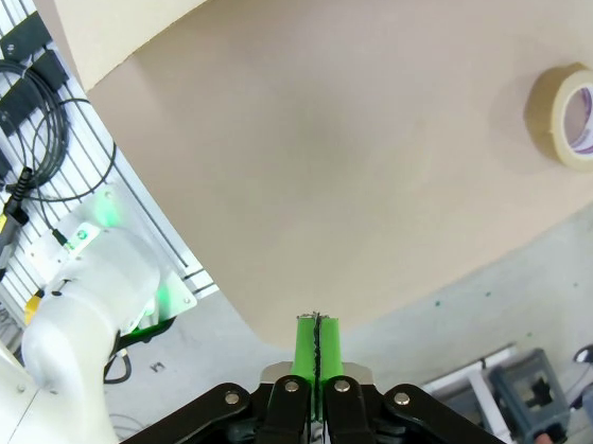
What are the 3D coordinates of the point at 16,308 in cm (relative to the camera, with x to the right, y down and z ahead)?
(-56.7, 16.9, 62.0)

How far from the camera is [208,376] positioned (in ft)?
5.460

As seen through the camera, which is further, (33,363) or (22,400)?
(33,363)

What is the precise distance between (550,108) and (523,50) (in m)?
0.073

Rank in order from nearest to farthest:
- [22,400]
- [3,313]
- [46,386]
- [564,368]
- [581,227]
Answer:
1. [22,400]
2. [46,386]
3. [3,313]
4. [581,227]
5. [564,368]

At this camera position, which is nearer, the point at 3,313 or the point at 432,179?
the point at 432,179

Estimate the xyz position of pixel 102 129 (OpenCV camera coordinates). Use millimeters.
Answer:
(-282, -137, 504)

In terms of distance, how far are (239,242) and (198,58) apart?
196mm

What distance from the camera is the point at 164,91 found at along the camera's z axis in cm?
35.1

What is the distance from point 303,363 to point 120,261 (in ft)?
1.515

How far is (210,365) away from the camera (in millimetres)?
1637

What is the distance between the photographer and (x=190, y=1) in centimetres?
18.5

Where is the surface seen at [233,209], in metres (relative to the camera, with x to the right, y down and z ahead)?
(-0.065, -0.013, 0.398)

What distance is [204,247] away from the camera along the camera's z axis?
41.5 cm

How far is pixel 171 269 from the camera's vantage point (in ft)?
1.916

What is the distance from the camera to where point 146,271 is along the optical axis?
1.792 ft

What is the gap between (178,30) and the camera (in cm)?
32.8

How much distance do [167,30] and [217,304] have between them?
1312 mm

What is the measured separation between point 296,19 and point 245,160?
0.147 m

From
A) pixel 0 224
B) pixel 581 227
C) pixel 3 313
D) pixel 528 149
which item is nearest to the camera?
pixel 528 149

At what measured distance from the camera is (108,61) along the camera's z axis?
19.7 cm

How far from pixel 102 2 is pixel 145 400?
1988 millimetres

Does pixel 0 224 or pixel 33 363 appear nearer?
pixel 33 363
